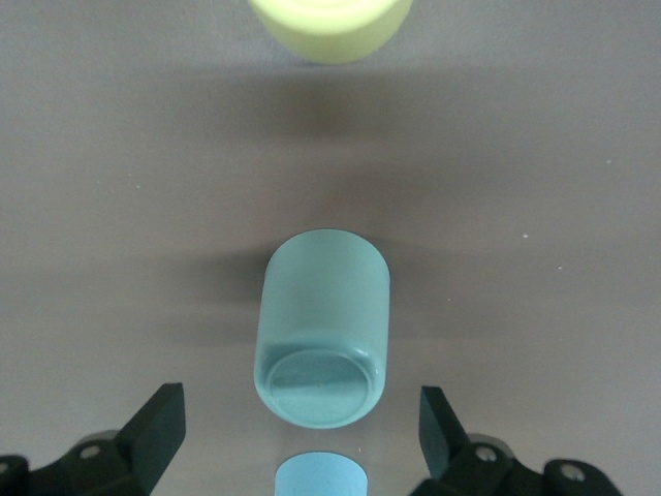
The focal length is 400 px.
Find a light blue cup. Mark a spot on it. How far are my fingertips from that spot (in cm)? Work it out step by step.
Where the fingertips would meet: pixel (306, 395), depth ≈ 16.4 cm
Light blue cup: pixel (321, 477), depth ≈ 29.7 cm
Forward = object depth − fingertip depth = 29.7 − 16.4 = 13.3 cm
Right of the fingertips ≈ 0.2 cm
Down from the fingertips ≈ 11.1 cm
Total distance = √(forward² + right² + down²) = √(13.3² + 0.2² + 11.1²) = 17.3 cm
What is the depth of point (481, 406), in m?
0.28
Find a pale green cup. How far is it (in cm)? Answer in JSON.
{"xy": [323, 331], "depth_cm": 16.0}
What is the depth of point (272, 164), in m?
0.21
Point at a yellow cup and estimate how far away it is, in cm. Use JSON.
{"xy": [332, 27], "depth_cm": 11.1}
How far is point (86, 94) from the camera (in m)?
0.20
